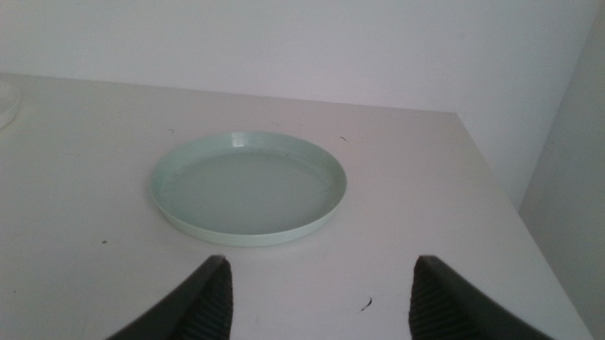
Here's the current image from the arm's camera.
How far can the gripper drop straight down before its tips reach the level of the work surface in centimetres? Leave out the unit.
14.1
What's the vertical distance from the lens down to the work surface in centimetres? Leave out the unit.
22.9
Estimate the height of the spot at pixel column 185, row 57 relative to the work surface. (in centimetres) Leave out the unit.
5.0
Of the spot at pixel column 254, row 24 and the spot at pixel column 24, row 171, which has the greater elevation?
spot at pixel column 254, row 24
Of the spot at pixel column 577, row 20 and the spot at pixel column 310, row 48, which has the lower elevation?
spot at pixel column 310, row 48
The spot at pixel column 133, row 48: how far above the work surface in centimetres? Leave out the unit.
5.8
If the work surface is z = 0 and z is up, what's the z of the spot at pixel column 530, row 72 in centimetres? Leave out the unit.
6.7
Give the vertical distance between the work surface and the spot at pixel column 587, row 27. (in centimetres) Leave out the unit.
13.2
